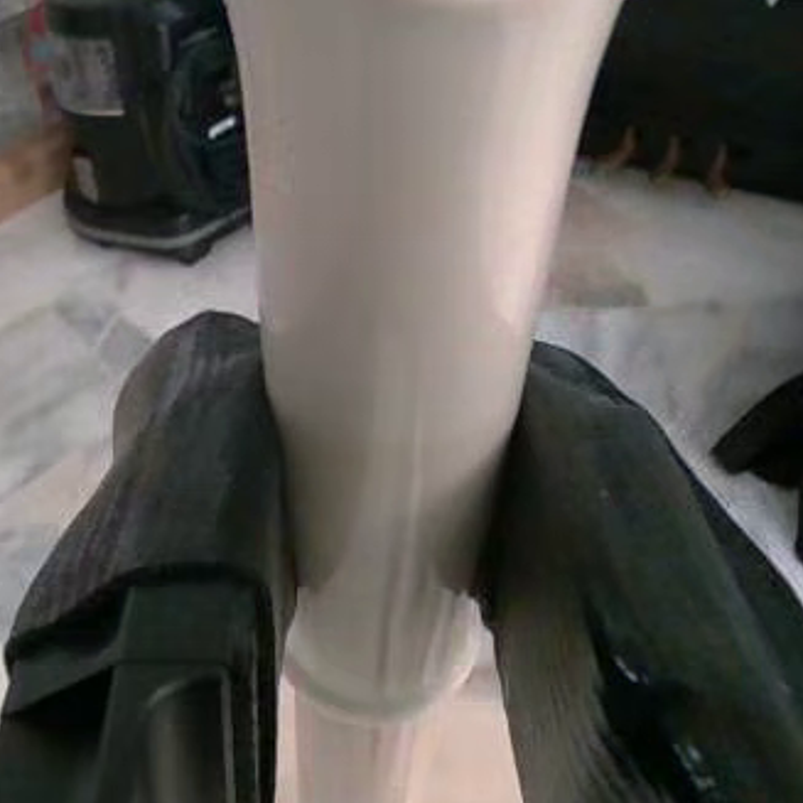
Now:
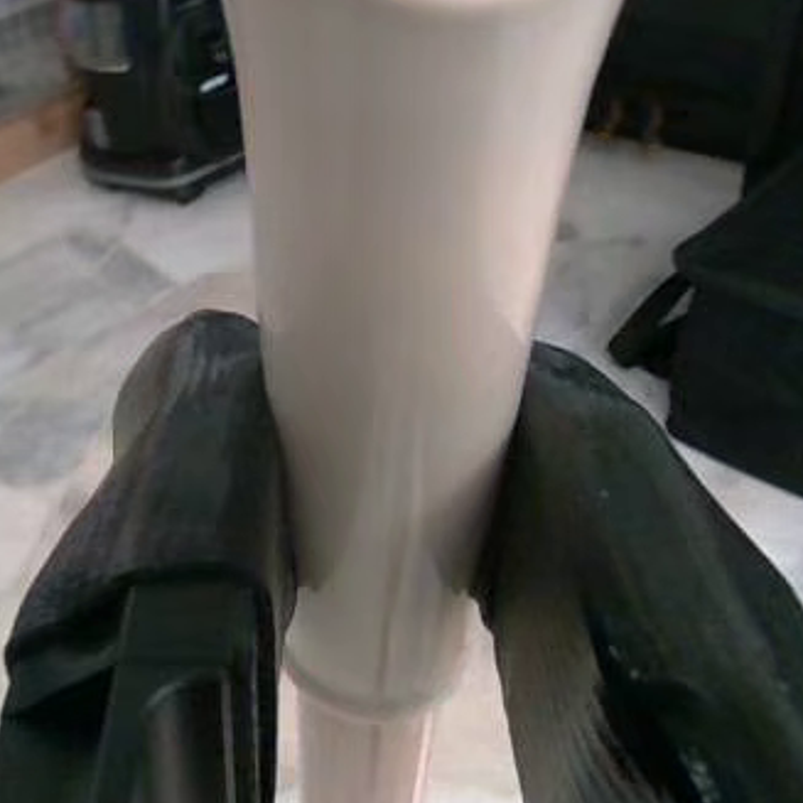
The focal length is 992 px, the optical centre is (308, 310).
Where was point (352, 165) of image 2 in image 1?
moved
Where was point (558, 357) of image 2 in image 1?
on the gripper
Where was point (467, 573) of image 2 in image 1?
on the gripper
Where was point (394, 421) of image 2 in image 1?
moved
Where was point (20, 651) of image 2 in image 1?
on the gripper
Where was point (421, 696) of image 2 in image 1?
on the gripper
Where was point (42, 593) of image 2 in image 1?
on the gripper
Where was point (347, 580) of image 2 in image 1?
on the gripper
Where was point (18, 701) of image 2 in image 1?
on the gripper
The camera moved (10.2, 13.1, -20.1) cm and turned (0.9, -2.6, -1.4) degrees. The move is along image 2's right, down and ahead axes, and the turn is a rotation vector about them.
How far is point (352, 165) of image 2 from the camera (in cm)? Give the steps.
Match in image 1: it moved, so can't triangulate
Estimated depth: about 6.3 cm
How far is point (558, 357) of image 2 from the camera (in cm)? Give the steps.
Match in image 1: it moves with the camera, so can't triangulate
Estimated depth: about 9.5 cm
